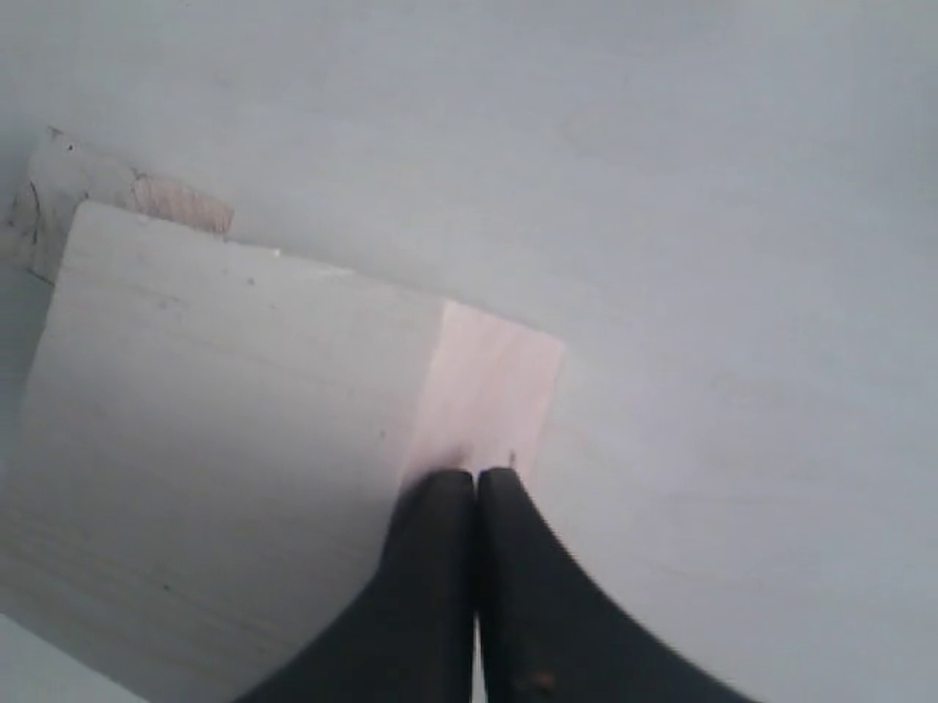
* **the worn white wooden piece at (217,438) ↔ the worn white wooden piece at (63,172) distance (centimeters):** 12.1
